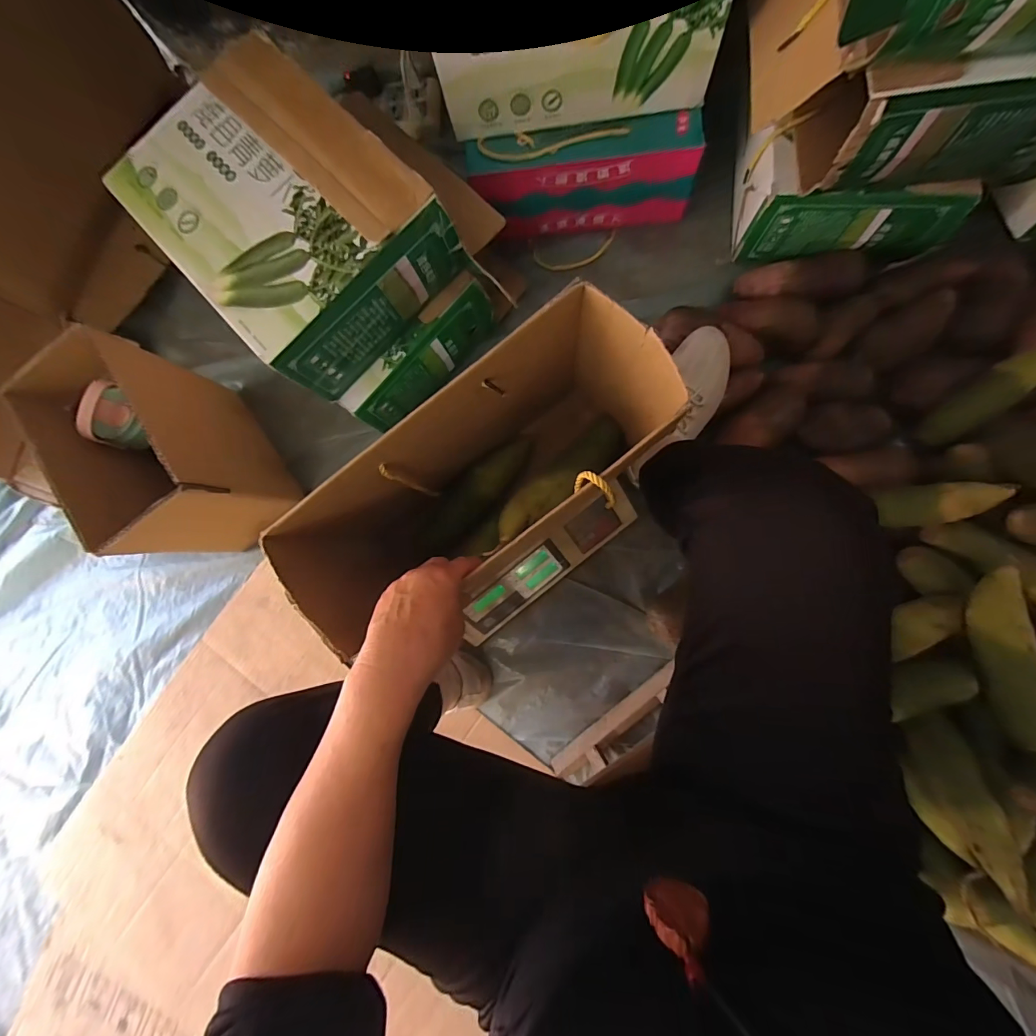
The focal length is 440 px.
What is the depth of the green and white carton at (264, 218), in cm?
55.8
